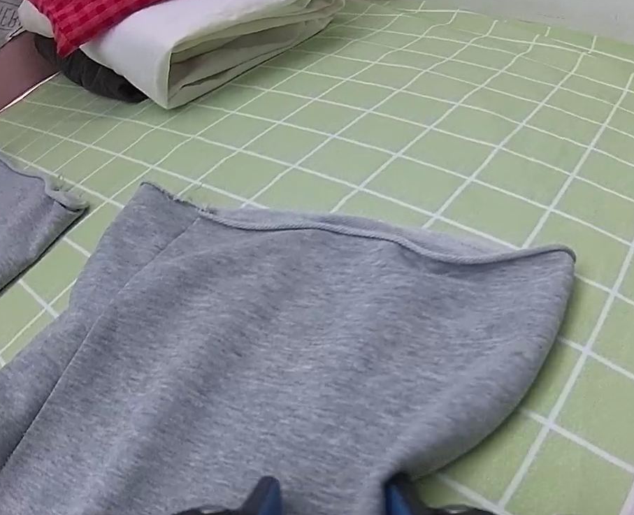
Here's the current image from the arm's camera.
Assess if the surface at 94,204 is at a larger distance from the camera than the surface at 314,460.
=> Yep.
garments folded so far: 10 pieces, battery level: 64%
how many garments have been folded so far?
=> 10 pieces
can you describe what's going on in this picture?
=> a grey piece of fabric or clothing with a raw, curling edge lies on a green surface with white grid lines, and another grey piece pokes in at the left. folded cream, red and dark fabrics are stacked at the top left. dark gripper tips show at the bottom edge, right by the grey fabric.
Please report the distance between the lens and the surface at 131,499. Report lengths in cm.
=> About 15.4 centimeters from the camera.
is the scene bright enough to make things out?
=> yes, it's well lit
Tell me the distance from the camera to the green grid mat at 500,154. Report lengths in cm.
=> That's 27.8 centimeters.
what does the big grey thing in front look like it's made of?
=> it looks like a soft, heathered knit fabric, kind of like sweatshirt material.
